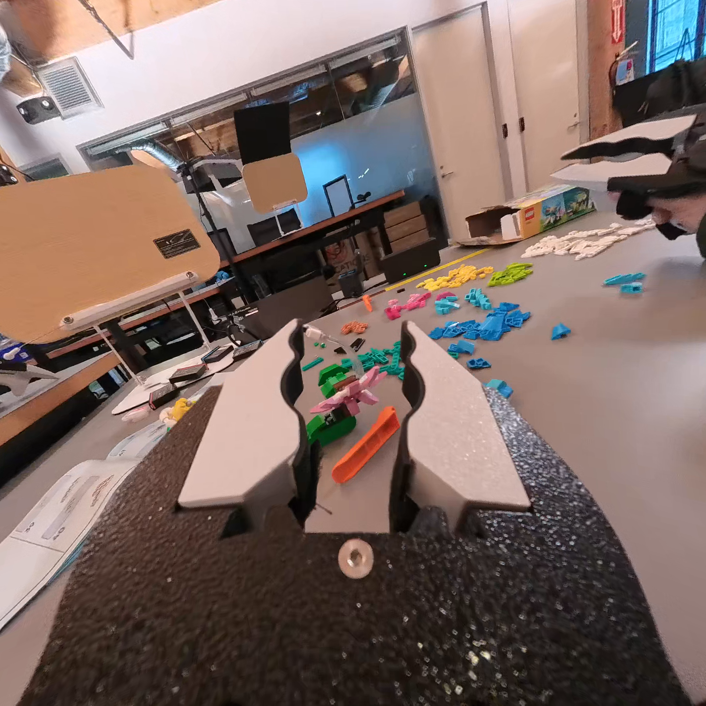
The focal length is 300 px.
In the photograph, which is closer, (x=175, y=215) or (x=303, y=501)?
(x=303, y=501)

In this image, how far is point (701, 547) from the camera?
116 millimetres

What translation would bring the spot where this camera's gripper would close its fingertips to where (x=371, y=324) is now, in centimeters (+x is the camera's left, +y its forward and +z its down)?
(-3.0, 32.0, -3.0)

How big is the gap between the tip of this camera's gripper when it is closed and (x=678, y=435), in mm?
182

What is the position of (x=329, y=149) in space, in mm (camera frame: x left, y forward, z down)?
(281, 3561, -2442)

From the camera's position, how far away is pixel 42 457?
452 mm

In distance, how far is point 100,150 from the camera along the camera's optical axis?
3.171m

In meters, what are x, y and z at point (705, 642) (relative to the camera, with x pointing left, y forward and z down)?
(-0.114, 0.096, 0.094)

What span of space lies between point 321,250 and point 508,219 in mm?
2155

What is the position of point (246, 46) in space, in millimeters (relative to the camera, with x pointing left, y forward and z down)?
(1088, 3027, -3129)

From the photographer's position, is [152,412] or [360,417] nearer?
[360,417]

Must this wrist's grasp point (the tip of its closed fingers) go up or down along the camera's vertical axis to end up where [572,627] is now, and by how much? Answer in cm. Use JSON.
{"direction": "down", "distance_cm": 5.5}

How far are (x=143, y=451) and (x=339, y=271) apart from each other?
4.044 meters

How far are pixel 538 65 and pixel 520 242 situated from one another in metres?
4.936

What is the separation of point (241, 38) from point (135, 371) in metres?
3.960

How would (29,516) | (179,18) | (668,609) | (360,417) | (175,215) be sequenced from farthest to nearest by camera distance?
1. (179,18)
2. (175,215)
3. (29,516)
4. (360,417)
5. (668,609)

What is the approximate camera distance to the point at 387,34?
3.227m

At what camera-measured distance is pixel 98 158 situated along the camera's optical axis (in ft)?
10.634

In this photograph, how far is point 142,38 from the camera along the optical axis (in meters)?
2.848

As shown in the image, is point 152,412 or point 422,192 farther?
point 422,192

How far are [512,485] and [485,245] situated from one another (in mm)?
725

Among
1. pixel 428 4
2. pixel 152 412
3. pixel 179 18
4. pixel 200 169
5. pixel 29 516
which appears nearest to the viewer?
pixel 29 516

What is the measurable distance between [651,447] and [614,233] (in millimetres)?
449

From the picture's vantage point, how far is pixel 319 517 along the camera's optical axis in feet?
0.619

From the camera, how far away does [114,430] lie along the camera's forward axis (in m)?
0.447

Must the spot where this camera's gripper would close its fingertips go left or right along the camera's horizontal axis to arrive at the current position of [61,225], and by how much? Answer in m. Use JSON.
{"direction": "left", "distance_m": 0.469}

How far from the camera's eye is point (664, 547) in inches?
4.71
